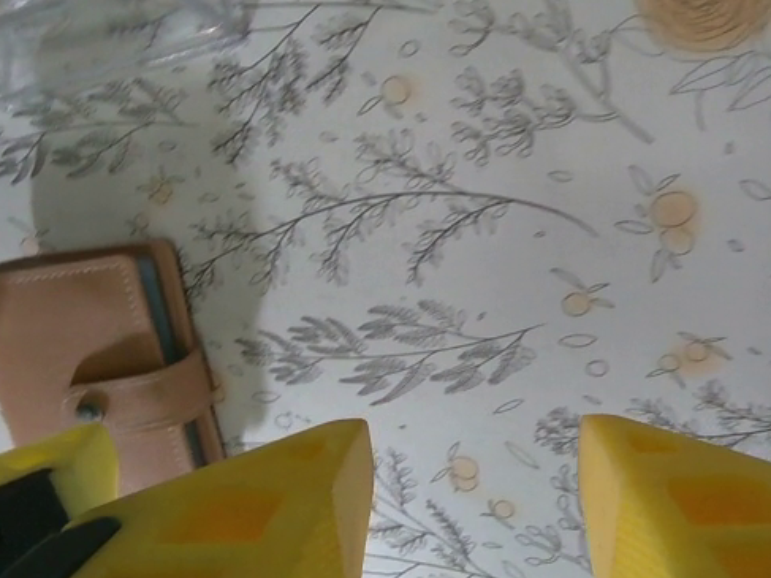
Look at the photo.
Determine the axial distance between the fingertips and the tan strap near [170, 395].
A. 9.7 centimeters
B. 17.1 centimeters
A. 9.7 centimeters

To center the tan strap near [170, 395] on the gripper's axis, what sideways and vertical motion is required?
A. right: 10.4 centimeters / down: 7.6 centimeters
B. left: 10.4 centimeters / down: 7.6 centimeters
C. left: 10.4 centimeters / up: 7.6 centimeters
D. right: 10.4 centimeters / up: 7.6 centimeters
B. left: 10.4 centimeters / down: 7.6 centimeters

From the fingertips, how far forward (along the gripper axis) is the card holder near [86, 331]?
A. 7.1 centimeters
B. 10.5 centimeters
B. 10.5 centimeters

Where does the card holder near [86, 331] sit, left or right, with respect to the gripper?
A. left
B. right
A. left

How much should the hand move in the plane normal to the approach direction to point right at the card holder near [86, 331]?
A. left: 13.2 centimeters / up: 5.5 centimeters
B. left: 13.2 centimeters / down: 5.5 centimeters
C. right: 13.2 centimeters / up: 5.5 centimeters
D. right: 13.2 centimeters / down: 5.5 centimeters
B. left: 13.2 centimeters / down: 5.5 centimeters

